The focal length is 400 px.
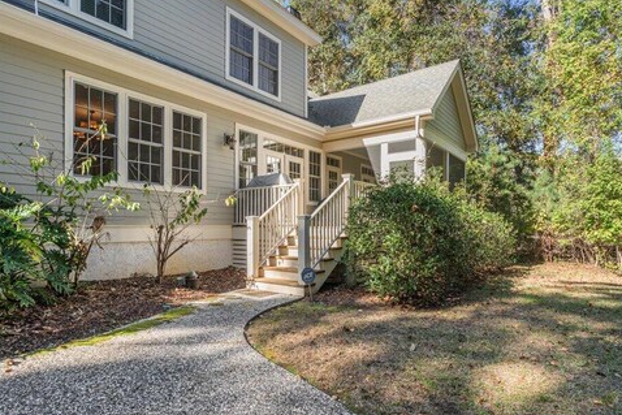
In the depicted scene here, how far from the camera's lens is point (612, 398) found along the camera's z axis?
9.47 ft

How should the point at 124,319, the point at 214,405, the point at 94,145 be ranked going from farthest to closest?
the point at 94,145 → the point at 124,319 → the point at 214,405

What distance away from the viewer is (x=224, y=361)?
3.54 meters

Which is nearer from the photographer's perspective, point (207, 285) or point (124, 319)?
point (124, 319)

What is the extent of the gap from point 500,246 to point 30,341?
8.49 m

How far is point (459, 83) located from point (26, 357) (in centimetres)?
1332

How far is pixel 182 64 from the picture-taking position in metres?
8.99

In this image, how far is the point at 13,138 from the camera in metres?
5.80

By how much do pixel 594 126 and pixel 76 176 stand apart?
15701 millimetres

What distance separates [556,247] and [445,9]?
13897 mm

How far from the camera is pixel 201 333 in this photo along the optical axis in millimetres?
4316

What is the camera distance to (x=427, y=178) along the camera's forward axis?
801 centimetres

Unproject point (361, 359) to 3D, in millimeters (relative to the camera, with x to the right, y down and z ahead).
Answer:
(449, 1388, 3595)

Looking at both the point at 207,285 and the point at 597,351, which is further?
the point at 207,285

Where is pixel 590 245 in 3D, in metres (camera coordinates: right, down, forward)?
(6.73, 0.94, 9.99)

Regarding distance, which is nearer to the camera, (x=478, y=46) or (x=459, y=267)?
(x=459, y=267)

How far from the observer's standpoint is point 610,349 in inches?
156

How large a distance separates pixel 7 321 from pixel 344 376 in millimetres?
3803

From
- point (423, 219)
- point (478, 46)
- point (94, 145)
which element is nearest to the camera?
point (423, 219)

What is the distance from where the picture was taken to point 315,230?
6996mm

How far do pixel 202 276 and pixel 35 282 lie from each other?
10.1 feet

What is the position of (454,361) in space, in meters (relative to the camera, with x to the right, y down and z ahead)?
(1.29, 1.39, 3.60)

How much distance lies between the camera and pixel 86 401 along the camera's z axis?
8.62ft
